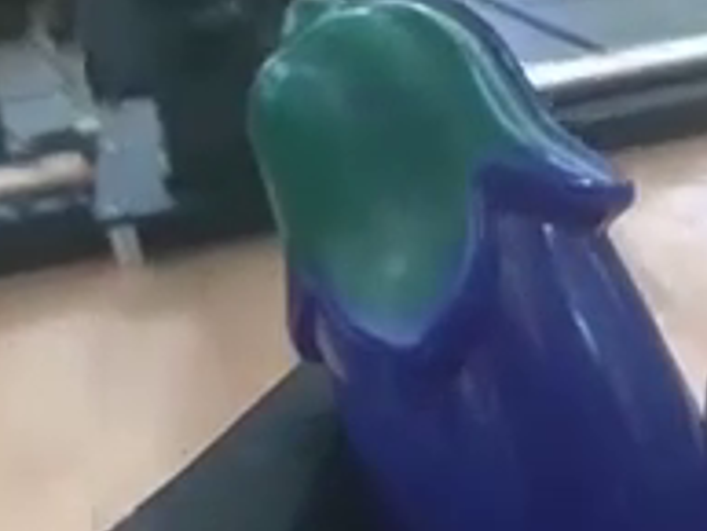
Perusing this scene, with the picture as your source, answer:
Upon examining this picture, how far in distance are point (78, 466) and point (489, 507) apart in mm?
305

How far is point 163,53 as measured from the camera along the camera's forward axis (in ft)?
0.887

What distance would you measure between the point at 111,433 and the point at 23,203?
20.3 centimetres

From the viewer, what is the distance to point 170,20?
0.281 metres

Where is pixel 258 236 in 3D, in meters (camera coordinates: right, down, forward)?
(-0.042, -0.013, 0.536)

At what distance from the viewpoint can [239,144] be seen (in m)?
0.525

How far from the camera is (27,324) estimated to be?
484 millimetres

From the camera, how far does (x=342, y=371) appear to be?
0.292 ft

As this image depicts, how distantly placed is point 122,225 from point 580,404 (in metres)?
0.460

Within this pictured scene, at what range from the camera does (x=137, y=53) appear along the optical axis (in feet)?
0.869

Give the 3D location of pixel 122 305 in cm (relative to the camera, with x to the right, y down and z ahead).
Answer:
(-9.2, 1.6, 48.6)

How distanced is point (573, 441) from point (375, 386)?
0.57 inches

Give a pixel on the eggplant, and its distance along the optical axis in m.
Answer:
[514,474], 0.082 m

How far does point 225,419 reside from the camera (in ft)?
1.256

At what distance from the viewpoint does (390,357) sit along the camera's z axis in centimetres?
8.5

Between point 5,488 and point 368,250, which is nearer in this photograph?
point 368,250
